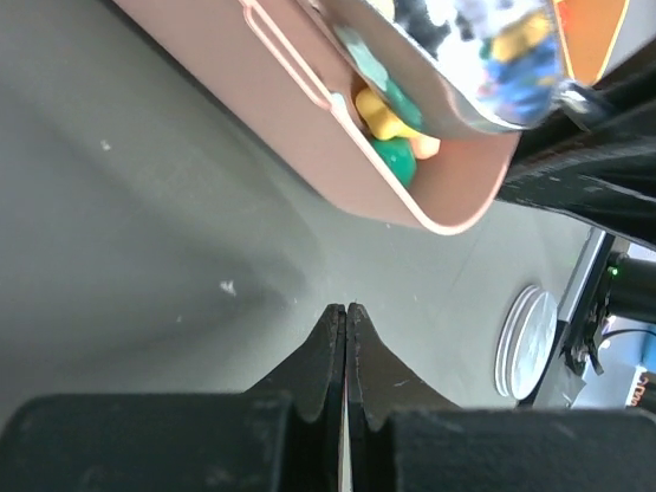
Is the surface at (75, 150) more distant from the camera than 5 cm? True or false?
True
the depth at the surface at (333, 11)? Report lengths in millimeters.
111 mm
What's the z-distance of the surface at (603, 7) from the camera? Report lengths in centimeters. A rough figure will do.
23 cm
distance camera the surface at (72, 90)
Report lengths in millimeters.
99 mm
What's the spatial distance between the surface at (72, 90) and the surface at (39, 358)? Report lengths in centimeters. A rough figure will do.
6 cm
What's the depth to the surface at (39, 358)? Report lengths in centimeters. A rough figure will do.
10 cm
